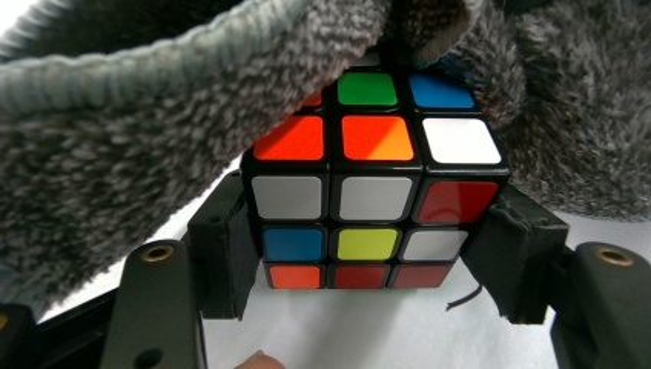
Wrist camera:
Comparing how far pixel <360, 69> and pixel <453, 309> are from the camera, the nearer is pixel <360, 69>.
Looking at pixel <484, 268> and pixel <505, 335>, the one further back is pixel <505, 335>.
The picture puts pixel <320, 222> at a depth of 3 inches.
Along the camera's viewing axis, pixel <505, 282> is 3 inches out.
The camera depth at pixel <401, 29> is 3 inches.
